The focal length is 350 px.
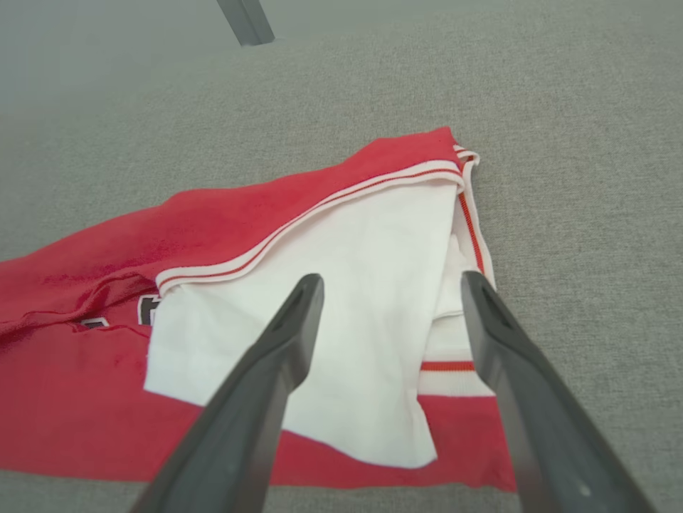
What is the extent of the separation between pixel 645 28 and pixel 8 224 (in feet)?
1.722

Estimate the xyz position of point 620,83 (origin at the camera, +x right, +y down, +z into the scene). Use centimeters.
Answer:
(18.0, -11.2, 20.5)

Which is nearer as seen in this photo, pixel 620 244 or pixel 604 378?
pixel 604 378

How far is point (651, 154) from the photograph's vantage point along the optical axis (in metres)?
0.173

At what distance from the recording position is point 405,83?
25.6 centimetres

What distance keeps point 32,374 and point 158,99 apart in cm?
25.4

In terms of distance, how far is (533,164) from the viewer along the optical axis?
189 mm

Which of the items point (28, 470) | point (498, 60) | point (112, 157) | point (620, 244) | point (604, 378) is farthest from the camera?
point (112, 157)

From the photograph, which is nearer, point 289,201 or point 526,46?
point 289,201

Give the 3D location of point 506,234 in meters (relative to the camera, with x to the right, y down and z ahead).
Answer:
(0.084, -0.011, 0.172)

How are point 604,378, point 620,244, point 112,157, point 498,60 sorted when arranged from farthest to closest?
point 112,157 > point 498,60 > point 620,244 > point 604,378

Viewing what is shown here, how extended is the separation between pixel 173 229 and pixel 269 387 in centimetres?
16.1

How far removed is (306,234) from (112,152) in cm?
23.3

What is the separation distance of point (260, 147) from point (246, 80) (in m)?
0.103

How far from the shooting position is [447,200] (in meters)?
0.161

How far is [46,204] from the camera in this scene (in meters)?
0.298

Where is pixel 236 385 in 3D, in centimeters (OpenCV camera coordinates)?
(-2.1, 2.6, 7.2)

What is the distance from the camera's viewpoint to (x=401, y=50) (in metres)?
0.285

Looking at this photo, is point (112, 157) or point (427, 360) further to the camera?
point (112, 157)

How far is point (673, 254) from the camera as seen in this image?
146 millimetres

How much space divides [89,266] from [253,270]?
0.108m

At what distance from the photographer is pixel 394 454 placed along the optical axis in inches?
5.13

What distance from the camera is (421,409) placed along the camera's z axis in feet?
0.444
